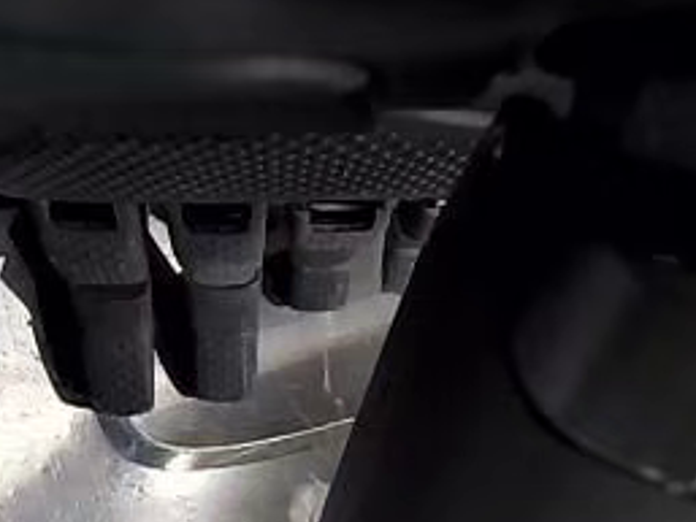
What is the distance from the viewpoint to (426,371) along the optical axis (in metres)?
0.078

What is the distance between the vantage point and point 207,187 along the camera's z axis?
0.092 m

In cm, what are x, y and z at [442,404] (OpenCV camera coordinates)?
(0.9, 1.4, 7.6)

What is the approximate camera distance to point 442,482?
7.7 cm

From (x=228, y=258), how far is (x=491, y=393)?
72 mm

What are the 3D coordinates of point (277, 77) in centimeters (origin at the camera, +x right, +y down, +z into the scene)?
(-0.6, -1.4, 6.4)

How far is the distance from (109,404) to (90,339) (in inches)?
0.63

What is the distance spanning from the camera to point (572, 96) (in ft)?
0.225

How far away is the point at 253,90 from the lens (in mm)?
66

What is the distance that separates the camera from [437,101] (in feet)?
0.228

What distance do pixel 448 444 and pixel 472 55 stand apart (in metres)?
0.034

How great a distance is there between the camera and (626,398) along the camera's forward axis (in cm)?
6.8

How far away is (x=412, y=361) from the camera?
0.080 metres

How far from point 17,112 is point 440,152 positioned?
41 mm

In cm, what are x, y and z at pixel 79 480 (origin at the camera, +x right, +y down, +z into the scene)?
(-7.9, 6.4, 22.9)

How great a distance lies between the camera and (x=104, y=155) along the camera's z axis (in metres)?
0.083
